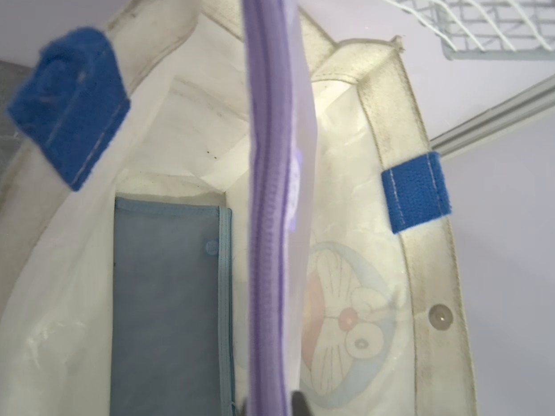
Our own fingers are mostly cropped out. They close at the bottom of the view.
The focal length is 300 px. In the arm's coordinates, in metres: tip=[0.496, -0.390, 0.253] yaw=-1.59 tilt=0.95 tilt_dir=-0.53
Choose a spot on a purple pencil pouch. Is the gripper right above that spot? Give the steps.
Purple pencil pouch: pixel (268, 209)
Going straight down, the gripper lands at: (128, 371)
Error right in the picture ≈ -0.028 m (measured parallel to the ground, though from here the point appears right of the landing spot)
Error up in the picture ≈ 0.042 m
Picture right, in the arm's axes = (cos(yaw), sin(yaw)) = (cos(-1.59), sin(-1.59)) = (-0.019, -1.000)
Picture up, in the arm's axes = (-sin(yaw), cos(yaw)) = (1.000, -0.019)
Move = error right * picture right + error up * picture up = -0.028 * (-0.019, -1.000) + 0.042 * (1.000, -0.019) = (0.043, 0.027) m
New position = tip + move = (0.496, -0.390) + (0.043, 0.027) = (0.539, -0.363) m
Length of the move = sqrt(0.043^2 + 0.027^2) = 0.051 m
Lined up (within 0.02 m)? 0.051 >= 0.02, so no
